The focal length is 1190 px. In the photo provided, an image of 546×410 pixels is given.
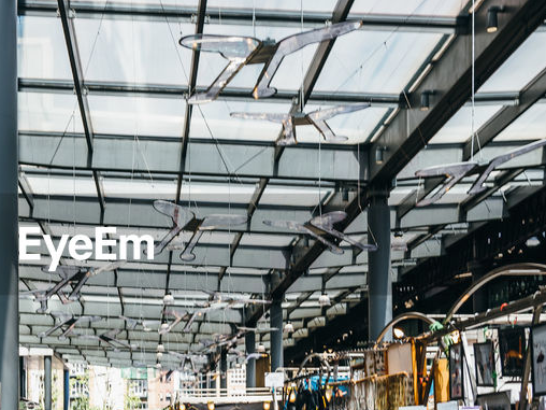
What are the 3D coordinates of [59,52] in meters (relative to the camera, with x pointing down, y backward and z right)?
(-2.22, -17.30, -3.11)

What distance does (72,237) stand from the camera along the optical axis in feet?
66.5

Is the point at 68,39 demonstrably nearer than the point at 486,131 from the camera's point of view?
Yes

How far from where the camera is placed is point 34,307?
41619 mm

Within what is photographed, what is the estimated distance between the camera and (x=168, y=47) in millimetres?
17113

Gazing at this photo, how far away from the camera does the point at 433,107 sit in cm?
1894

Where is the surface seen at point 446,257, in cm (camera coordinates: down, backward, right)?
(146, -3318, 475)

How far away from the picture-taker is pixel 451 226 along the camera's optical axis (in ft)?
99.3

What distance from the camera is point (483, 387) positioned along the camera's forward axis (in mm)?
7147

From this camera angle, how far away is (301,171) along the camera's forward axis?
2359 centimetres

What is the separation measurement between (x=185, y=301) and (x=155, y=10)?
25.6 meters

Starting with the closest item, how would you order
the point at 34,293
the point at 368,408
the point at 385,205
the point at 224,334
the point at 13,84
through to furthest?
the point at 368,408 < the point at 13,84 < the point at 385,205 < the point at 34,293 < the point at 224,334

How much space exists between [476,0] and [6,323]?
25.1ft

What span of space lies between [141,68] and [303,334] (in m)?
44.1

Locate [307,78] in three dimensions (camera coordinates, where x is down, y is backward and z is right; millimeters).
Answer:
(-1983, -18841, 538)

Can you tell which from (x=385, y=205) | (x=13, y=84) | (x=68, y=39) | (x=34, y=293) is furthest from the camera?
(x=34, y=293)

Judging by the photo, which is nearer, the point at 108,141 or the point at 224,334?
the point at 108,141

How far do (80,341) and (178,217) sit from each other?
125 ft

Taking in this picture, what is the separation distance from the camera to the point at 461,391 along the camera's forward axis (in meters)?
6.76

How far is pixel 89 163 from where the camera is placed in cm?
2239

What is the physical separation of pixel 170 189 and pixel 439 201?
655 cm

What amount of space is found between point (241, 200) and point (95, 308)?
18019 millimetres

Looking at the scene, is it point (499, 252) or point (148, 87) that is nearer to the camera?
point (148, 87)
